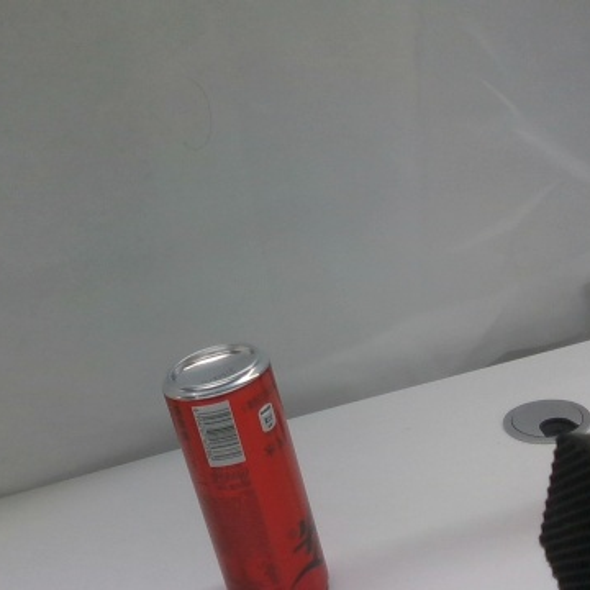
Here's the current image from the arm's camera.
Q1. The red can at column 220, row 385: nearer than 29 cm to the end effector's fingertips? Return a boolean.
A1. True

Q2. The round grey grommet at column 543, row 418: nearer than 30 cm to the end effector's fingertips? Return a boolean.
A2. False

